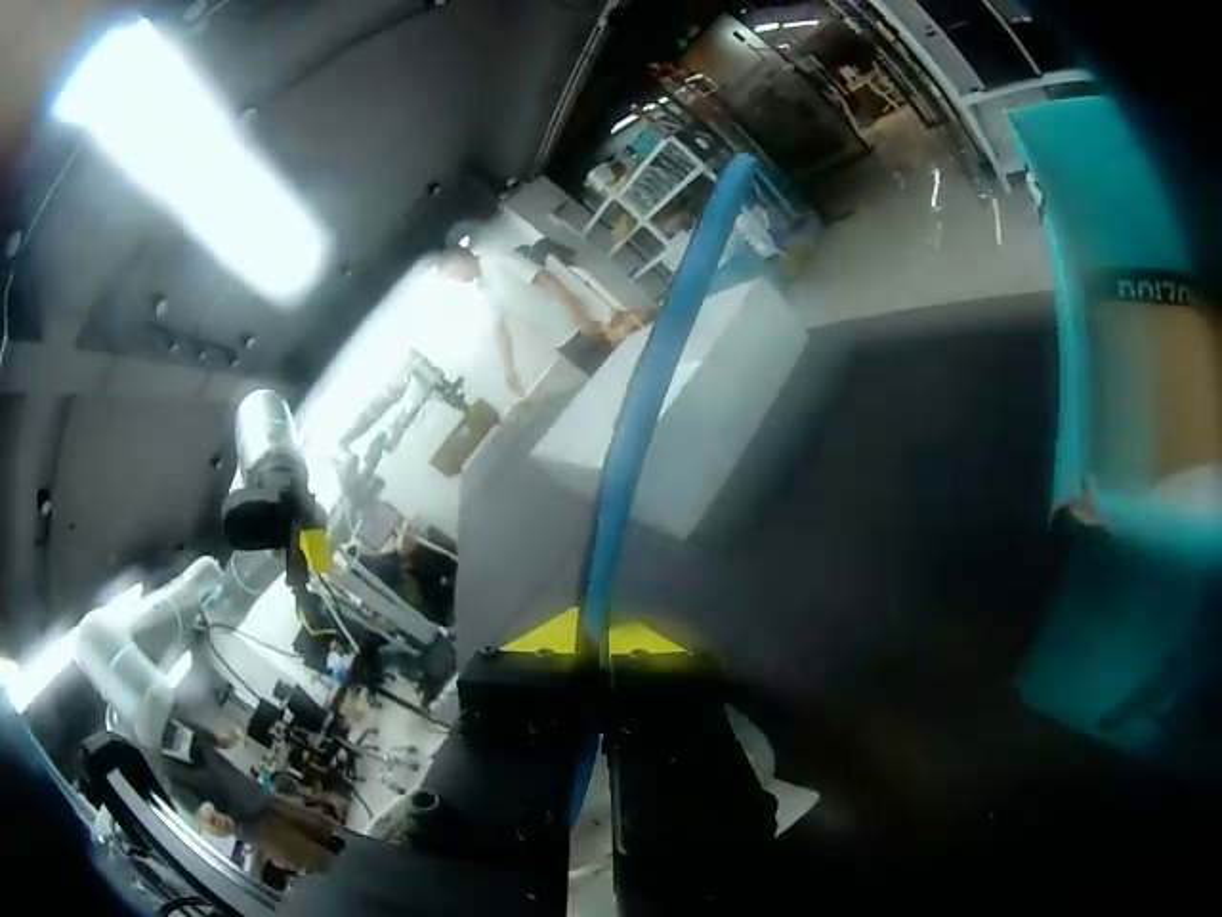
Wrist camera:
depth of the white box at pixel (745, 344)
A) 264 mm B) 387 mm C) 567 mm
B)
